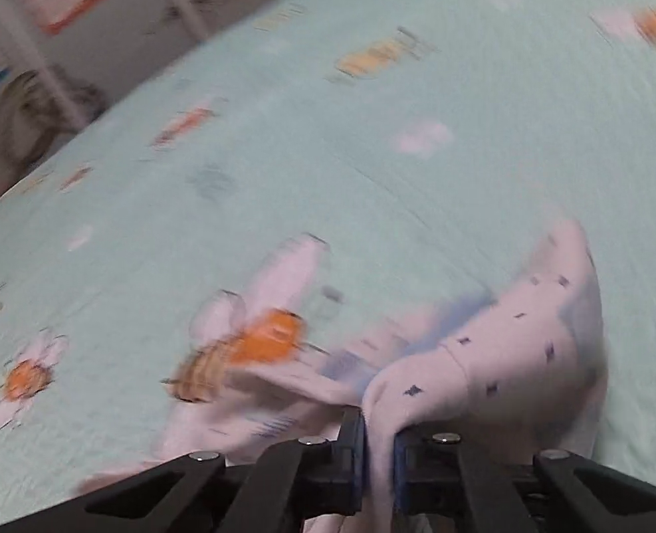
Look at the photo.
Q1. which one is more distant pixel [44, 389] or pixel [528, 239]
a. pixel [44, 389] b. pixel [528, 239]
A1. a

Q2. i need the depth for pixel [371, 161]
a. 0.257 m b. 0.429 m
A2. b

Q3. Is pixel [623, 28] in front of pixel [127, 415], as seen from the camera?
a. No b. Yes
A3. a

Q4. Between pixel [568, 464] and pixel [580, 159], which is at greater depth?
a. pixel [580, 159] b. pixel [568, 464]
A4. a

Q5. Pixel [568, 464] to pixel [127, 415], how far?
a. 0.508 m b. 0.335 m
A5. b

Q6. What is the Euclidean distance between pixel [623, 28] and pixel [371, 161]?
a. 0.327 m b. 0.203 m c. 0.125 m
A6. a

